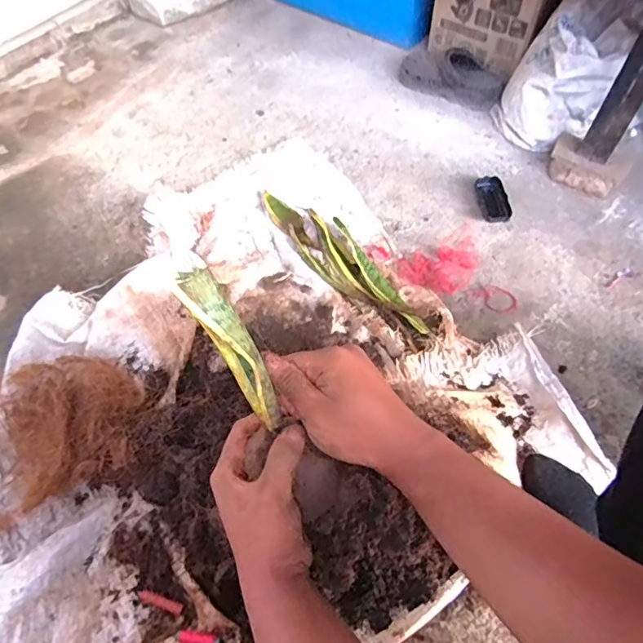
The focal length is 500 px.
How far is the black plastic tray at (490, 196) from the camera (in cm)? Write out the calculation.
Opposite edges: (485, 176), (499, 222)
Actual size ≈ 9.4 cm
Size in the image = √((499 - 485)² + (222 - 176)²) = 48 px
Distance from the camera = focal length · actual size / size in the image = 500 · 9.4 / 48 = 97.9 cm
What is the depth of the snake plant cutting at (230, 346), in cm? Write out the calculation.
Opposite edges: (174, 258), (282, 418)
Actual size ≈ 13.2 cm
Size in the image = √((282 - 174)² + (418 - 258)²) = 193 px
Distance from the camera = focal length · actual size / size in the image = 500 · 13.2 / 193 = 34.2 cm
